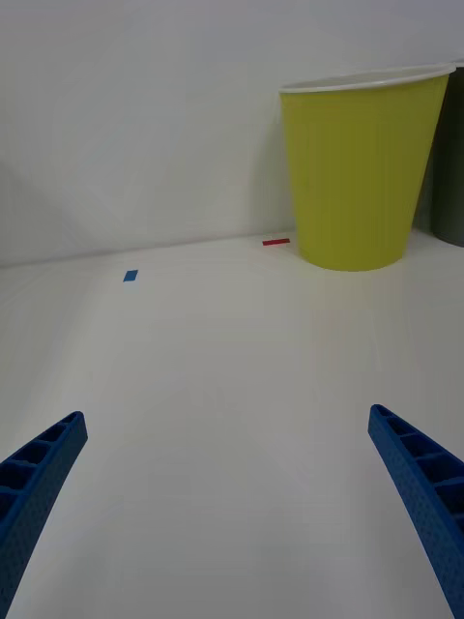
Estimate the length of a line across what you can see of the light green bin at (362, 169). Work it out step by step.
Real span ~ 27.5 cm
Edges: (365, 74), (390, 263)
Span in the image = sqrt((390 - 365)**2 + (263 - 74)**2) = 191 px
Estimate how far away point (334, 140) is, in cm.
42.9
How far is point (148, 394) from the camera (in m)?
0.37
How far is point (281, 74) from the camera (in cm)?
55.2
